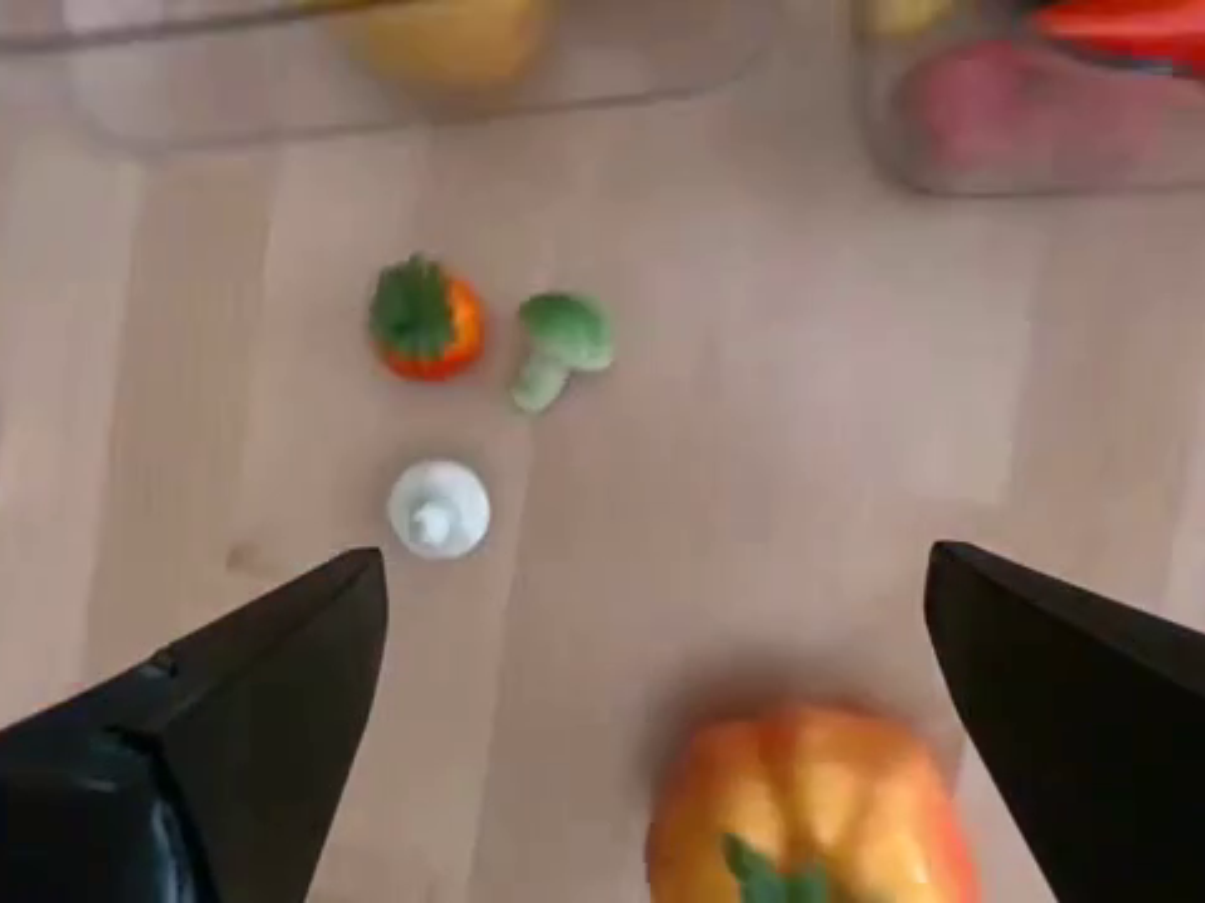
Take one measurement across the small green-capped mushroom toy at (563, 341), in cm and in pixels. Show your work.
Actual size ≈ 2.7 cm
Opposite edges: (563, 294), (563, 387)
Size in pixels = 387 - 294 = 93 px
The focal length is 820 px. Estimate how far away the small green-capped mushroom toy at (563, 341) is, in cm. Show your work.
Depth = focal length * actual size / size in pixels = 820 * 2.7 / 93 = 23.8 cm
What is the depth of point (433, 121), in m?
0.257
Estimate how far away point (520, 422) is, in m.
0.256
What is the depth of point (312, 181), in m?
0.261
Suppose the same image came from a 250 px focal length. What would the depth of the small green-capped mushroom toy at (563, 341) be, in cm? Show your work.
Depth = focal length * actual size / size in pixels = 250 * 2.7 / 93 = 7.3 cm
